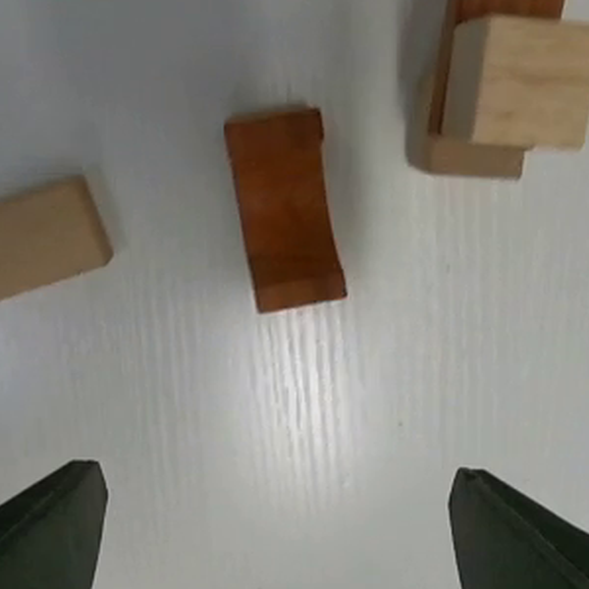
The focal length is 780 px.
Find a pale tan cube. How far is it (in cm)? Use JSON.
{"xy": [521, 73], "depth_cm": 17.8}
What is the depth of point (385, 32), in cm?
24.9
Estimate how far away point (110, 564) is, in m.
0.309
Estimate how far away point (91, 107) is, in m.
0.250
